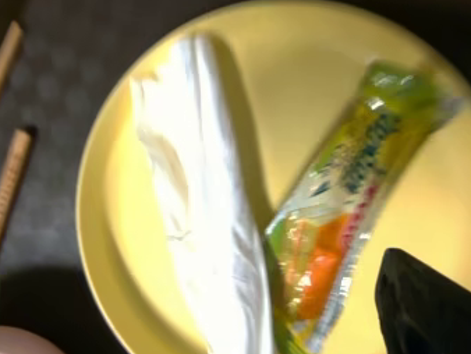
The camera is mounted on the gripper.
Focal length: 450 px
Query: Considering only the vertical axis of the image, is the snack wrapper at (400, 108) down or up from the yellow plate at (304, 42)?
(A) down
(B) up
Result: A
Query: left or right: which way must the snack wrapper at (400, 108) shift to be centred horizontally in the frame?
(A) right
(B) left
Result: B
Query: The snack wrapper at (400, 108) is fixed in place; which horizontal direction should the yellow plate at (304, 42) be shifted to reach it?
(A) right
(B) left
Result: A
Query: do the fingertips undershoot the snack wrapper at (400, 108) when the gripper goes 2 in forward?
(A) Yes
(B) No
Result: A
